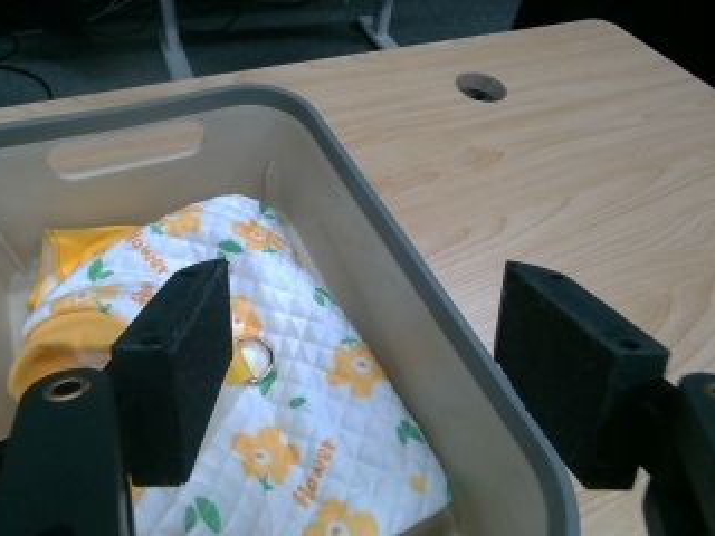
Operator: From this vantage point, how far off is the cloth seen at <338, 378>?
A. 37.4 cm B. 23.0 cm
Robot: B
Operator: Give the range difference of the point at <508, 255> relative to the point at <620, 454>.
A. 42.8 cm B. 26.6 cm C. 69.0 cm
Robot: B
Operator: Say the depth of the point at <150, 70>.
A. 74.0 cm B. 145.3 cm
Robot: B
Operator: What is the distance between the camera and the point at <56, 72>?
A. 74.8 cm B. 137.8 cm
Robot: B
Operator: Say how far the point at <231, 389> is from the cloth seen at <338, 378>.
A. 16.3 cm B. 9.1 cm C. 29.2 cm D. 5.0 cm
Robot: D
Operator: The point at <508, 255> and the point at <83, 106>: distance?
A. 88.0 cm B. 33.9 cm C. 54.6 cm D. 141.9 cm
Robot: B
